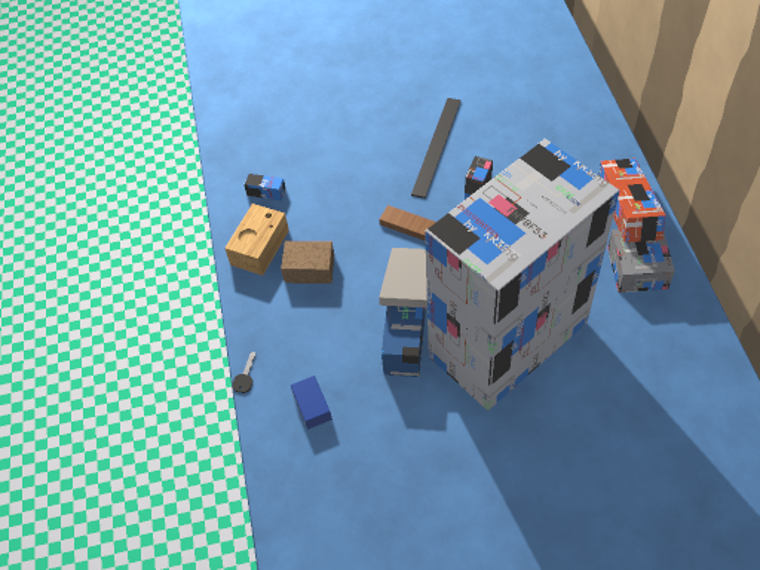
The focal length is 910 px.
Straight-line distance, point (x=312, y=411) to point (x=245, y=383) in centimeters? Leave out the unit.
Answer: 10.0
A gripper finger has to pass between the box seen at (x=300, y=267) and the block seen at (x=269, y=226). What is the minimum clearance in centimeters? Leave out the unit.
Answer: 1.7
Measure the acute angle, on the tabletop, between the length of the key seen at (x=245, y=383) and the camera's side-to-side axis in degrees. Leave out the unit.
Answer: 76
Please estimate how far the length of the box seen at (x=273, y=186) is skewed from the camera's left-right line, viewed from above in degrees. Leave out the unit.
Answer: 13
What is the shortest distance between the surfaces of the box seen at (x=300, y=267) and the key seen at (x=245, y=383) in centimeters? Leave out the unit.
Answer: 10.7
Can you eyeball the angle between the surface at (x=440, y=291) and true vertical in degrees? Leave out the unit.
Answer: 0
